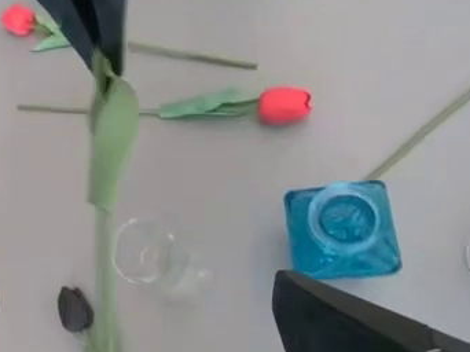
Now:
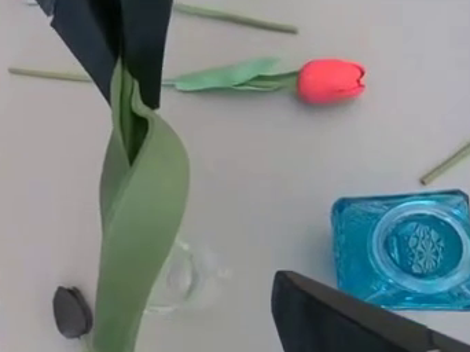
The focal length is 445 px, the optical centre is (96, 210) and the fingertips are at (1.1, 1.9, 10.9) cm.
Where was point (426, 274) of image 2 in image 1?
[350, 240]
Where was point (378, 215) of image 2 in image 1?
[312, 197]
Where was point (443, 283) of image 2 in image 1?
[363, 246]
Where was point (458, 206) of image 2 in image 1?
[371, 188]
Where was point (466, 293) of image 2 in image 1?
[386, 257]
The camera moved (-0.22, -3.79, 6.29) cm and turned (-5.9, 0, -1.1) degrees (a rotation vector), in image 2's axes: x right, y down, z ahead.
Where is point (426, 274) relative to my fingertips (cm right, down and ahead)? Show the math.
In image 1: (350, 240)
Lens distortion: small
Corrected for the turn = (350, 240) rotated by (5.9, 0, 1.1) degrees = (349, 199)
Shift in x = 349 - 426 = -77 px
Pixels from centre = 349 - 96 = 253 px
Depth = (focal length × move right - pixels from centre × move ahead) / shift = (445 × (-0.22) - 253 × 6.29) / (-77) = (-97.9 - 1591.37) / (-77) = -1689.27 / (-77) = 21.9 cm
Right of the camera ≈ 16.4 cm
Down from the camera ≈ 3.2 cm
From the fingertips = (right, down, depth) - fingertips = (16.4, 3.2, 21.9) - (1.1, 1.9, 10.9) = (15.3, 1.3, 11.0) cm
Would the fingertips close on that exact spot? no
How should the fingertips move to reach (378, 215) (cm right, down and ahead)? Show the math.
In image 1: (312, 197)
Lens distortion: small
Corrected for the turn = (312, 197) rotated by (5.9, 0, 1.1) degrees = (314, 155)
Shift in x = 314 - 378 = -64 px
Pixels from centre = 314 - 96 = 218 px
Depth = (focal length × move right - pixels from centre × move ahead) / shift = (445 × (-0.22) - 218 × 6.29) / (-64) = (-97.9 - 1371.22) / (-64) = -1469.12 / (-64) = 23.0 cm
Right of the camera = (x - centre x) × depth / focal length = (378 - 96) × 23.0 / 445 = 14.6 cm
Down from the camera = (y - centre y) × depth / focal length = (215 - 210) × 23.0 / 445 = 0.3 cm
From the fingertips = (right, down, depth) - fingertips = (14.6, 0.3, 23.0) - (1.1, 1.9, 10.9) = (13.5, -1.6, 12.1) cm
Would the fingertips close on that exact spot? no
